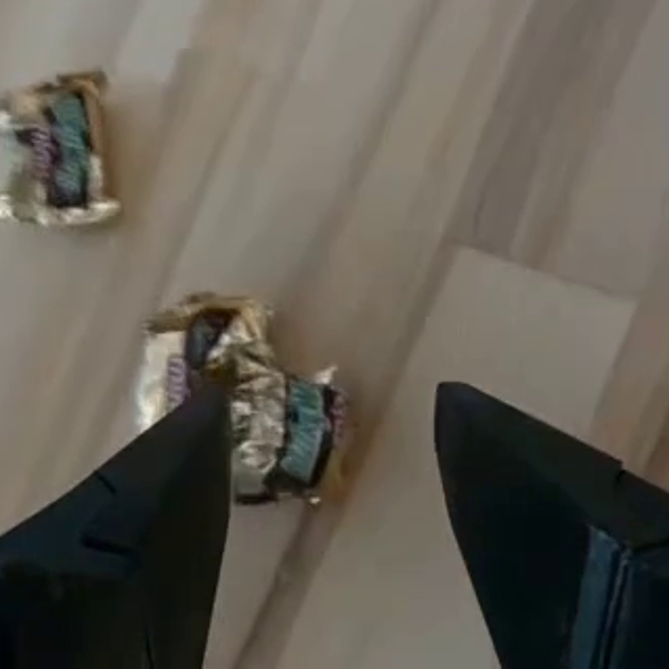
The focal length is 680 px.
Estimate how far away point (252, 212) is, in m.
0.188
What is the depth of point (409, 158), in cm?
17.4
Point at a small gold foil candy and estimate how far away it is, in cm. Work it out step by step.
Location: (45, 116)
Edges: (38, 83), (54, 225)
Span in the image = √((54 - 38)² + (225 - 83)²) = 143 px
True span ≈ 4.1 cm
Distance = focal length · true span / span in the image = 680 · 4.1 / 143 = 19.5 cm
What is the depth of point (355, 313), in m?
0.174
